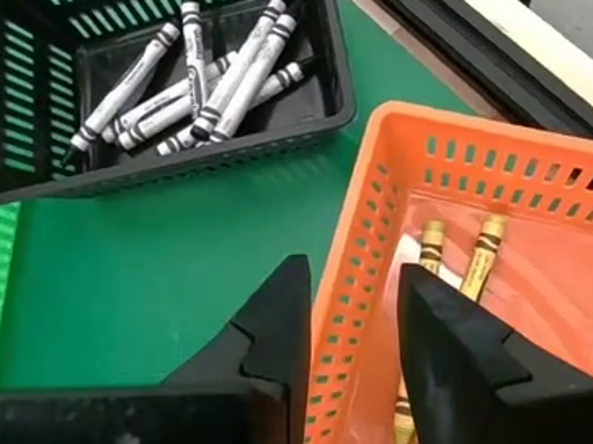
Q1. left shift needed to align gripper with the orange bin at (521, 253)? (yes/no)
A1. no

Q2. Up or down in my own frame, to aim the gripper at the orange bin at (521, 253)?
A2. down

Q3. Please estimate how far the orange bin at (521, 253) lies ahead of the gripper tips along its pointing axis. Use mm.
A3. 92 millimetres

